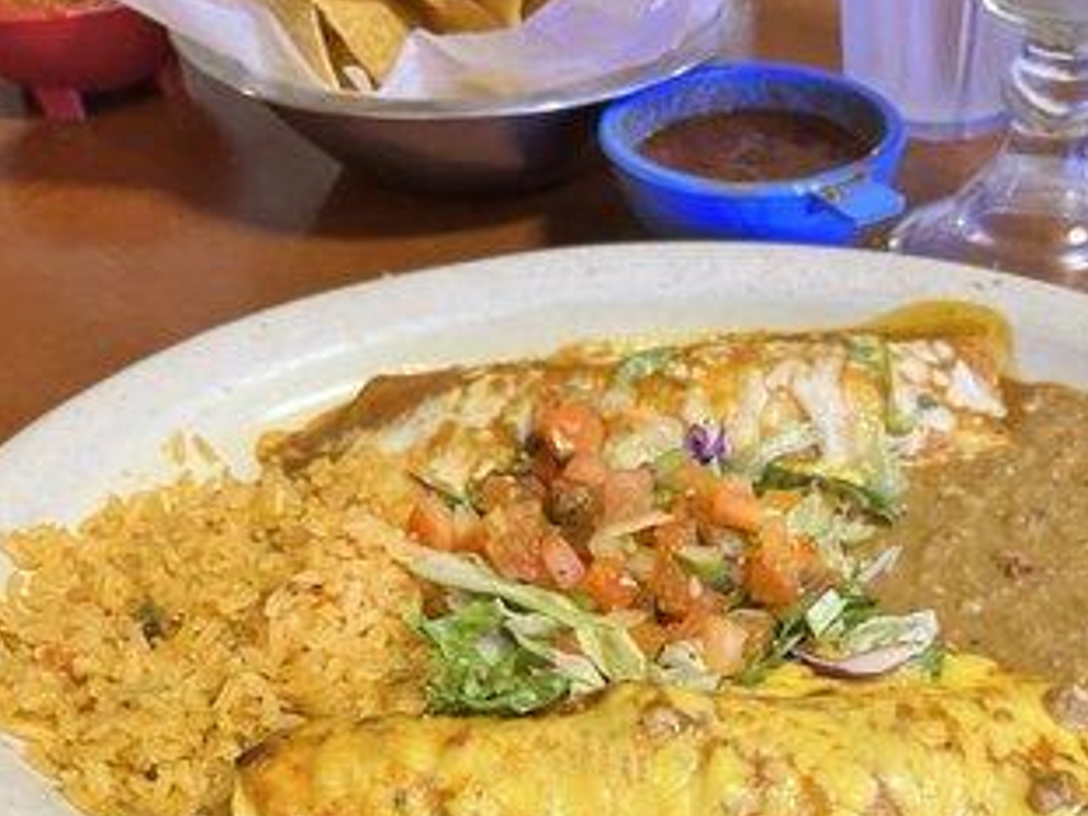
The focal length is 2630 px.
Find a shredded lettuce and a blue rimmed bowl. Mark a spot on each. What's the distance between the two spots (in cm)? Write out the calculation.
Shredded lettuce: pixel (516, 642), depth ≈ 67.8 cm
Blue rimmed bowl: pixel (767, 197), depth ≈ 79.2 cm
Gap in the image plane ≈ 15.0 cm
Depth gap = 79.2 - 67.8 = 11.4 cm
Total distance = √(gap in the image plane² + depth gap²) = √(15.0² + 11.4²) = 18.8 cm
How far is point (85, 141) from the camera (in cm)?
90.9
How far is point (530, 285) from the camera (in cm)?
77.9
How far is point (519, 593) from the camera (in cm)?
68.9
